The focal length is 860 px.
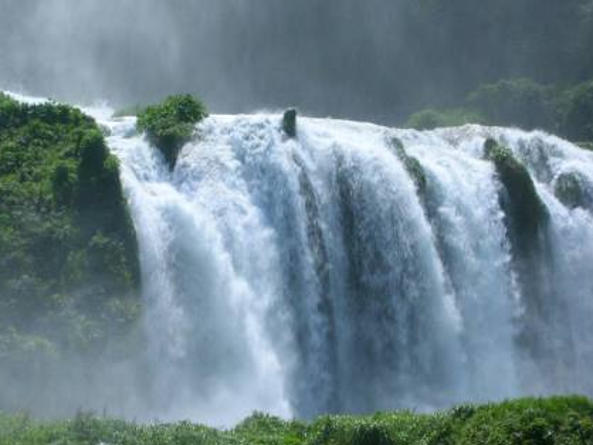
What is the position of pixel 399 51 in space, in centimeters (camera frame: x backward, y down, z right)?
(-5585, -1116, 670)

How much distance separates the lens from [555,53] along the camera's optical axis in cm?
5059

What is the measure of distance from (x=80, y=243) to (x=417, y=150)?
11.9m

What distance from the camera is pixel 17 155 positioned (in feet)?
71.0

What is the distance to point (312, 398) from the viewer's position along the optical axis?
21.6 m

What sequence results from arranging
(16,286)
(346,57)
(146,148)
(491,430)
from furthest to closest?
(346,57)
(146,148)
(16,286)
(491,430)

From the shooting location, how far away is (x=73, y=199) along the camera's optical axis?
2007 cm

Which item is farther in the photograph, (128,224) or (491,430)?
(128,224)

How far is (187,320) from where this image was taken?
2025cm

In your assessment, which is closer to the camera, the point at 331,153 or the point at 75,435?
the point at 75,435

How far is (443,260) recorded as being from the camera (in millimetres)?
24943

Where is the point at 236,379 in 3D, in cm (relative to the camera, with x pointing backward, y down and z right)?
(-2017, 364, -142)

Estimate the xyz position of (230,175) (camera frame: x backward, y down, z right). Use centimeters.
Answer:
(-2266, -127, -176)

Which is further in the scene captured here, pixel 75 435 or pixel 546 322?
pixel 546 322

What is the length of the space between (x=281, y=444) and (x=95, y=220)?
24.6ft

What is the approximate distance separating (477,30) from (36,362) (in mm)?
42821

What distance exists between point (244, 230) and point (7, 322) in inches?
254

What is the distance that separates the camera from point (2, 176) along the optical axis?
833 inches

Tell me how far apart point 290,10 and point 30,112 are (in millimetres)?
39151

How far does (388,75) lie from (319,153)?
3322cm

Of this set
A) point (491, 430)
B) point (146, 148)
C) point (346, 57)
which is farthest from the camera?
point (346, 57)

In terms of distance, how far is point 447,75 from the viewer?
54.2 meters

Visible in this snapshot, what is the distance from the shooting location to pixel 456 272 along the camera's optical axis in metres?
25.1
